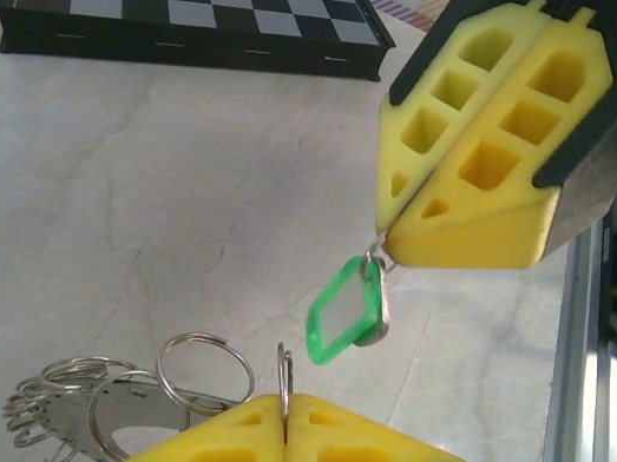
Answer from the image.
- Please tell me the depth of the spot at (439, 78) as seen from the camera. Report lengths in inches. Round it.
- Roughly 5 inches from the viewpoint.
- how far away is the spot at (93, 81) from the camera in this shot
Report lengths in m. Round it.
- I'd estimate 0.38 meters.
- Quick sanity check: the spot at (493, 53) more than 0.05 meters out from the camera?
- Yep.
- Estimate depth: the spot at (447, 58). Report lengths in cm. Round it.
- Close to 12 centimeters.
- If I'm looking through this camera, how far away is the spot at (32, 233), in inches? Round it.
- Roughly 11 inches from the viewpoint.
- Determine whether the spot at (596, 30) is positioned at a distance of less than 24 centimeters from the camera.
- Yep.
